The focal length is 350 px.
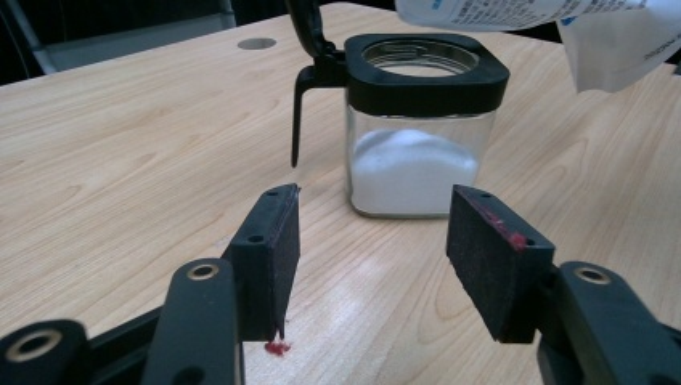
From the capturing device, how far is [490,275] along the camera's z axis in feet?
0.258

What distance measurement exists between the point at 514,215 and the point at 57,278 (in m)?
0.206

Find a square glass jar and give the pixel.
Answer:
[418,137]

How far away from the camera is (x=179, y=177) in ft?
0.763

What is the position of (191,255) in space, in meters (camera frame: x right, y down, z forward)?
(-0.078, 0.033, 0.182)

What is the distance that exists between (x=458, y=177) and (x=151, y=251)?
0.166m

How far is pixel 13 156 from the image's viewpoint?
25.4 cm

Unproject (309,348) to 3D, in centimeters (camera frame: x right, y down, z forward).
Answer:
(-1.3, 6.4, 14.3)

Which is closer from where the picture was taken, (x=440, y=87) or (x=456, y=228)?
(x=456, y=228)

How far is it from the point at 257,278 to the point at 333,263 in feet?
0.349

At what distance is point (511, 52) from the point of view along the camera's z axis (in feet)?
1.362

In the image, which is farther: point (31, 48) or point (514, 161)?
point (31, 48)

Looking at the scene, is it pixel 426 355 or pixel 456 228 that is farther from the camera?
pixel 426 355

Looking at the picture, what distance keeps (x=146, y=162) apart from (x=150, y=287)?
113 millimetres

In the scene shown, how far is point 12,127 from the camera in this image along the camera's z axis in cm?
28.6

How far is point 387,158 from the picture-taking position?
0.574ft

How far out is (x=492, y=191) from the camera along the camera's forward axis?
0.218 m

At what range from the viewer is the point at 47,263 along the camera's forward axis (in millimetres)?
178
